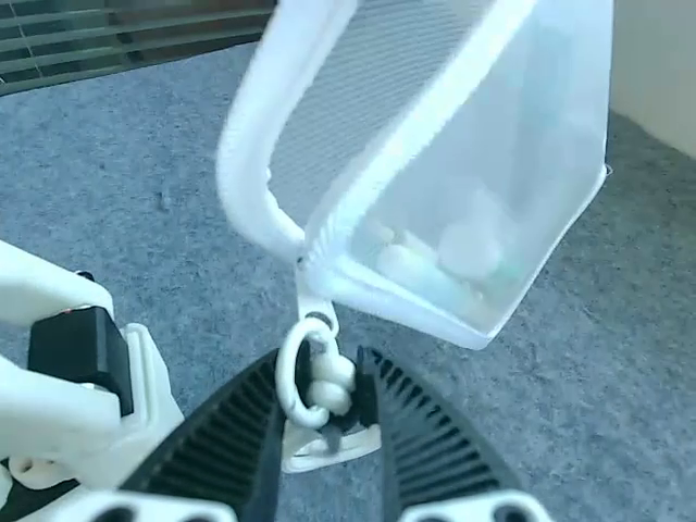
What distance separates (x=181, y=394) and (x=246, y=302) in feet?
0.241

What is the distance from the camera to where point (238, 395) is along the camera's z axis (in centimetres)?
10.3

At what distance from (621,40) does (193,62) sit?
464mm

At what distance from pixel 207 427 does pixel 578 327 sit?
0.299 metres

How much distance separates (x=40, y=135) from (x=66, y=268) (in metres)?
0.186

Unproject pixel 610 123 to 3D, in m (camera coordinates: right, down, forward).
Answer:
(0.261, -0.145, 0.517)

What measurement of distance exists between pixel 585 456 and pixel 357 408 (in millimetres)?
213

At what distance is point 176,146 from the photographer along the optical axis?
1.492 ft

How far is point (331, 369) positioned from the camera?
4.62 inches

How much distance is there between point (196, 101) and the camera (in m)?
0.511

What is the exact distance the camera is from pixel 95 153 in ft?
1.444

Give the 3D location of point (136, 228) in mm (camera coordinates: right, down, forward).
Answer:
(-174, -25, 378)

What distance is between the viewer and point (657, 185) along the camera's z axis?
44.8 centimetres

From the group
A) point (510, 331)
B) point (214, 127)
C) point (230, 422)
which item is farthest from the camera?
point (214, 127)

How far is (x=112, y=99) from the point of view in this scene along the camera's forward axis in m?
0.504

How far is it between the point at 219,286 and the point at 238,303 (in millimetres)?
22

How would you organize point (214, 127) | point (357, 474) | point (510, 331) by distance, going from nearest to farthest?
point (357, 474) < point (510, 331) < point (214, 127)

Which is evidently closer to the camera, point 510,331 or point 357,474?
point 357,474

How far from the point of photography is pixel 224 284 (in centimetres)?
34.5

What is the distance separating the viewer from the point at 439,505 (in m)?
0.078

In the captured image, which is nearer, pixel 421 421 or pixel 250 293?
pixel 421 421

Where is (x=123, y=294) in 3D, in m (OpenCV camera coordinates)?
(-0.162, 0.022, 0.334)

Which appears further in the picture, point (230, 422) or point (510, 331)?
point (510, 331)
